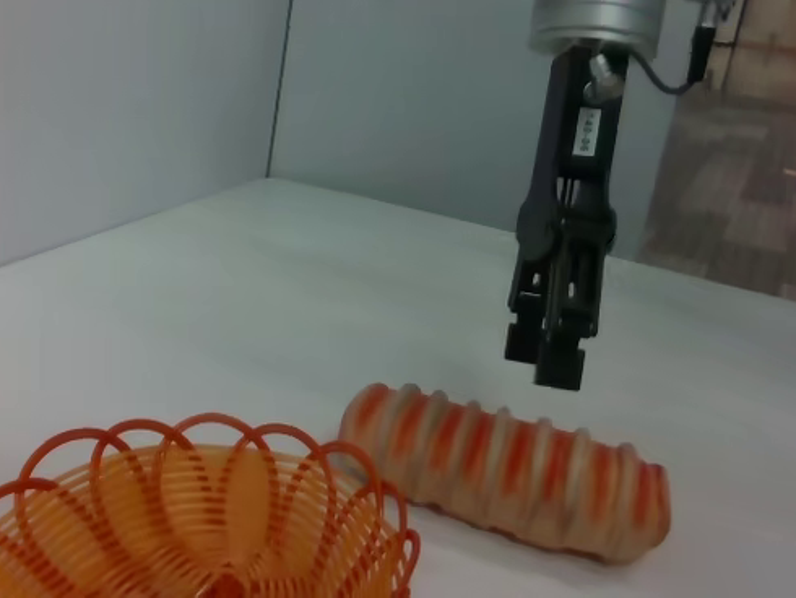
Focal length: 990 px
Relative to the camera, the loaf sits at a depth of 0.386 m.
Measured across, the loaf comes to 0.045 m.
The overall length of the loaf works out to 0.132 m.
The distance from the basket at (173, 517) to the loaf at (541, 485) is 0.146 m.
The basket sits 0.337 m from the camera.
